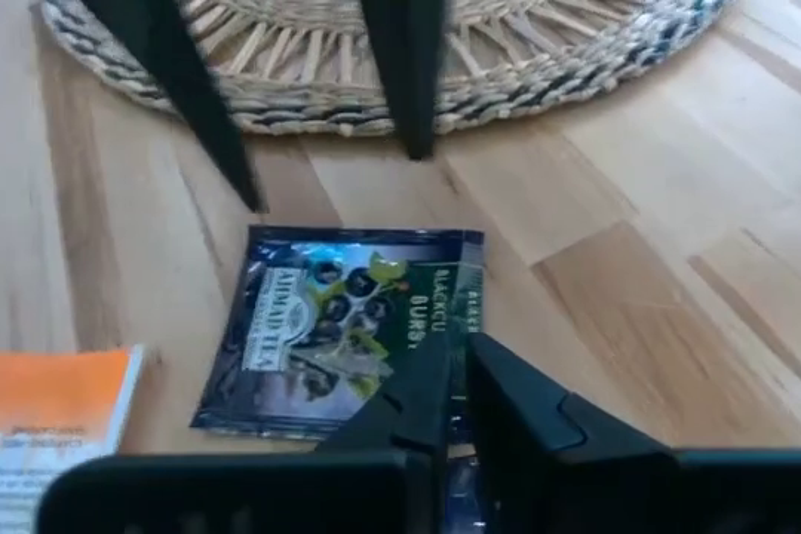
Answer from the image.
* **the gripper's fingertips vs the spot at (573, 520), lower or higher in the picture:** Higher.
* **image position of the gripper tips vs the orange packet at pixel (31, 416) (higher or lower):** Higher.
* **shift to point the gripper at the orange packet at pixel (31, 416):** Left by 11.3 cm; down by 2.6 cm.
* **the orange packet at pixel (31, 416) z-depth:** 12.6 cm.
